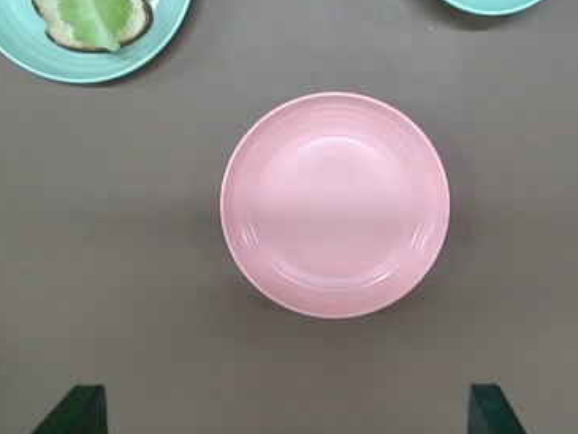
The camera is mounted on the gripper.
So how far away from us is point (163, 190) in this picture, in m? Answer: 0.565 metres
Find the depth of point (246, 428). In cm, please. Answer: 60.1 centimetres
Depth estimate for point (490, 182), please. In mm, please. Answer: 542 millimetres
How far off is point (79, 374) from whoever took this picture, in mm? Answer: 602 millimetres
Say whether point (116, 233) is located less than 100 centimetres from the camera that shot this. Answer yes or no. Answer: Yes
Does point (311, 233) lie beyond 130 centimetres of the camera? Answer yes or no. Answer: No
